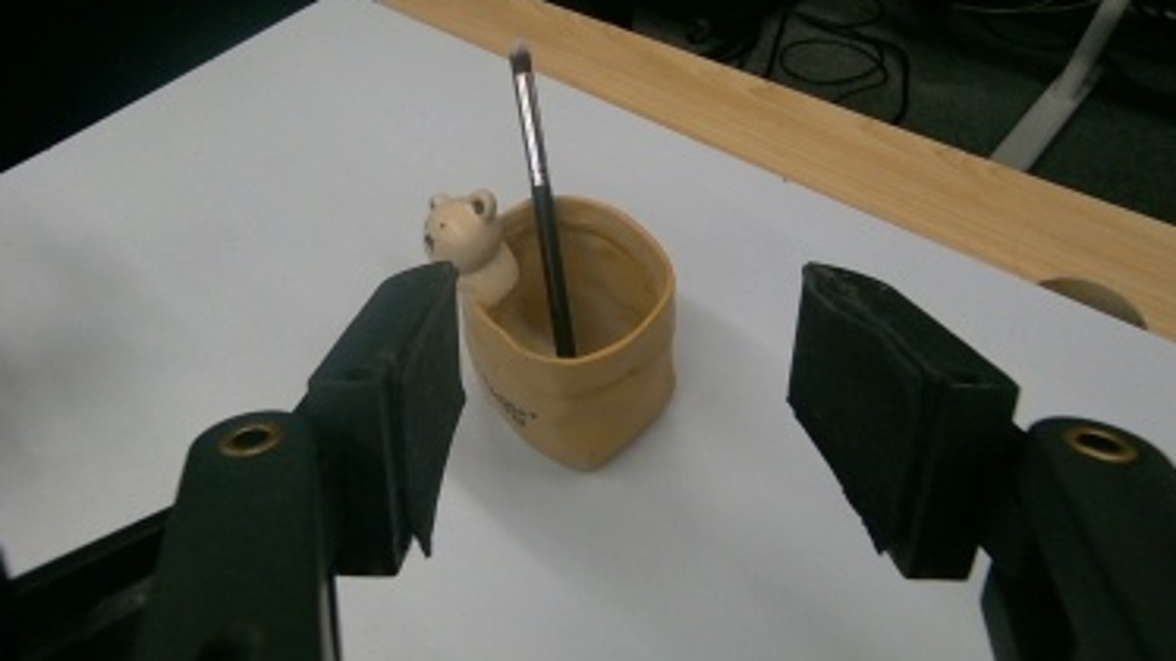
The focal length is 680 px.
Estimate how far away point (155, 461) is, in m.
0.29
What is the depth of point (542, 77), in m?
0.45
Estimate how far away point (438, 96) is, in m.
0.44
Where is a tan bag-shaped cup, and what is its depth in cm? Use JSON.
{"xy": [580, 404], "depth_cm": 22.4}
